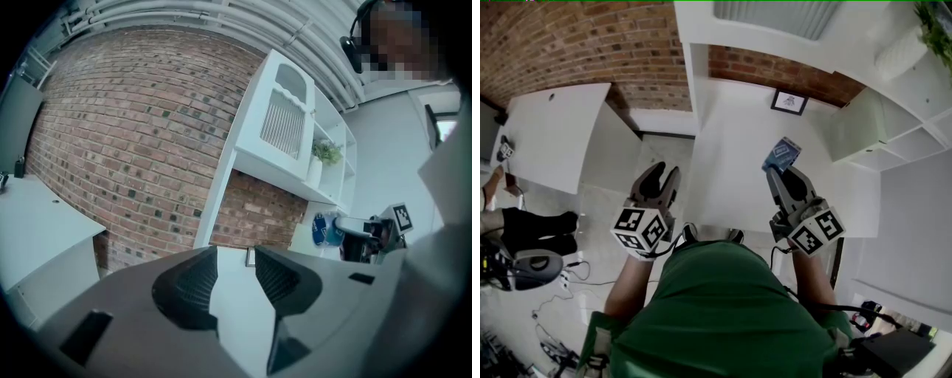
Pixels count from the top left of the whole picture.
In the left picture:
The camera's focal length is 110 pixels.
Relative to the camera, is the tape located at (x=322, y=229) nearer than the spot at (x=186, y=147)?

Yes

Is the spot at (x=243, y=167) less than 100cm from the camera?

Yes

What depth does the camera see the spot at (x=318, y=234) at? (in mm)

252mm

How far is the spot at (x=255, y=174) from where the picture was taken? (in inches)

21.9in

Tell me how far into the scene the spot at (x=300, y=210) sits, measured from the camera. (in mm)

865mm

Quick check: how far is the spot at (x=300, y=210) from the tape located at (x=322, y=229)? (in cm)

69.2cm

